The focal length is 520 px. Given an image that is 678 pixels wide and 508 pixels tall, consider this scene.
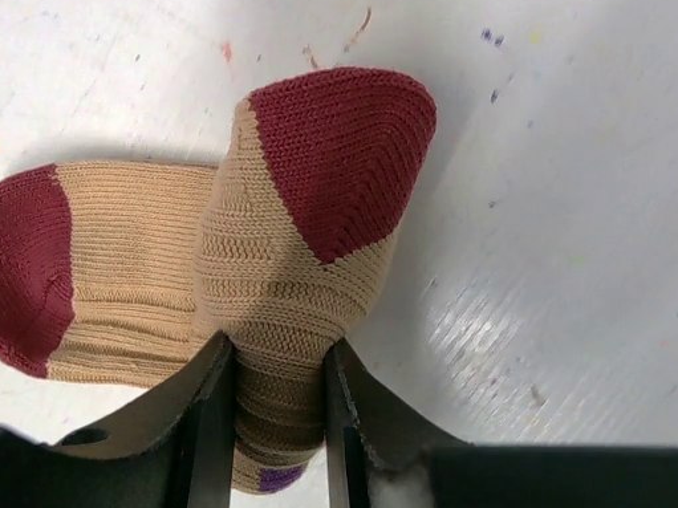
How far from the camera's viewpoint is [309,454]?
13.1 cm

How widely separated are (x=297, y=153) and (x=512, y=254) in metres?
0.080

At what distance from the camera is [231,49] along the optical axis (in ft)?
0.534

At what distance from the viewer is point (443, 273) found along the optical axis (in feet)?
0.536

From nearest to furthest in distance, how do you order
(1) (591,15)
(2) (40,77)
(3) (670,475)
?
(3) (670,475) → (1) (591,15) → (2) (40,77)

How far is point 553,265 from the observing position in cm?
15.9

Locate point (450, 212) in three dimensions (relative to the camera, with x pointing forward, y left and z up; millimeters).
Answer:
(161, -34, 12)

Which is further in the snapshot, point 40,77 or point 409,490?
point 40,77

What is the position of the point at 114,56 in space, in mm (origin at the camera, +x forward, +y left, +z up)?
(168, 73, 65)

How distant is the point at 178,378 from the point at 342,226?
4.9 centimetres

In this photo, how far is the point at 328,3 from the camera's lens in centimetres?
15.7

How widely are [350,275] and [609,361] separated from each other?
0.092 metres

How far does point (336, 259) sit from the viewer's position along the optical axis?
121 millimetres

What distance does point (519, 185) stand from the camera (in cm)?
15.7

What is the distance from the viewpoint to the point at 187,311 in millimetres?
156

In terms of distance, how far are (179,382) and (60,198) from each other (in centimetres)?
8.9

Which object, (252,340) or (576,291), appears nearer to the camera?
(252,340)

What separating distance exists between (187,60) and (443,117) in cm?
8.2

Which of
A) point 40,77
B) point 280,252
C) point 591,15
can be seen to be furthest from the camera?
point 40,77

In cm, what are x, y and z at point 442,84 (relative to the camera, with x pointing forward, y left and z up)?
(15.6, -3.0, 4.9)

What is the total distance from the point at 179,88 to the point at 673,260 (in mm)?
158

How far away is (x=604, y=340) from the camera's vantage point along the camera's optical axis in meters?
0.160
